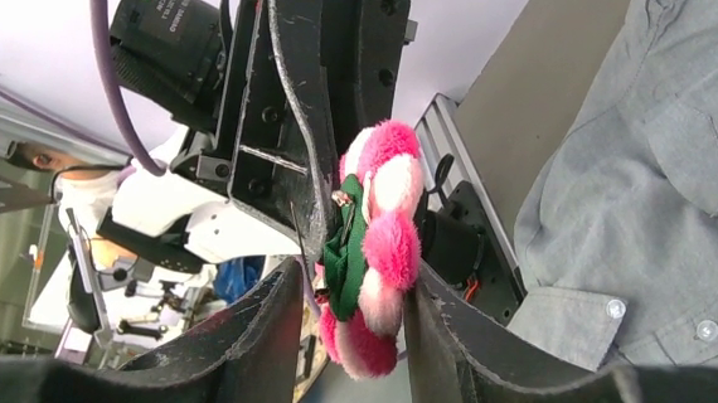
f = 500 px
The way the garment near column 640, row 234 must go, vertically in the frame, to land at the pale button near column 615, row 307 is down.
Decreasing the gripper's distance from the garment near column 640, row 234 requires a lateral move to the right.
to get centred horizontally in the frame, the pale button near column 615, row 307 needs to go left.
